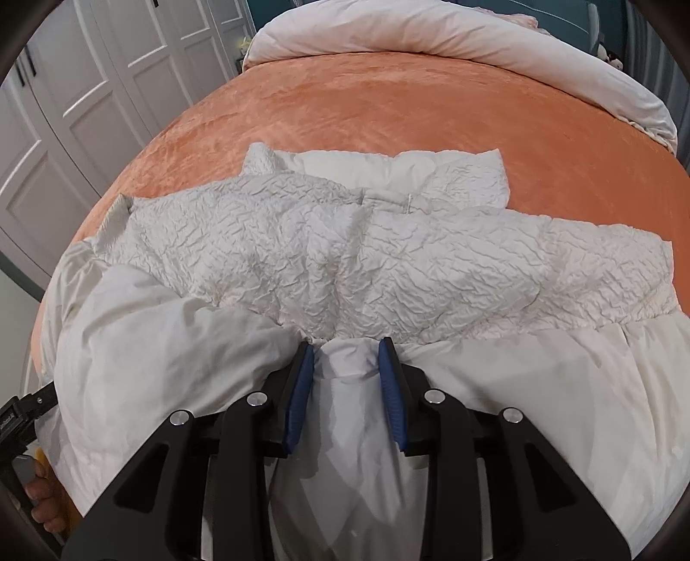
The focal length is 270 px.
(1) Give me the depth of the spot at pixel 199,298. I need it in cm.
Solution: 12.6 cm
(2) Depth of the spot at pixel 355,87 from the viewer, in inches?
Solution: 15.5 in
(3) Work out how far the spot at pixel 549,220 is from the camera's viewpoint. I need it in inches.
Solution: 4.5 in
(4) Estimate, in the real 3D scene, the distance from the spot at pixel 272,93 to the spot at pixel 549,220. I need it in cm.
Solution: 56.3 cm
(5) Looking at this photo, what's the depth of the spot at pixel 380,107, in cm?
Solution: 32.9 cm
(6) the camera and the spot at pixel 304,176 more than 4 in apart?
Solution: yes
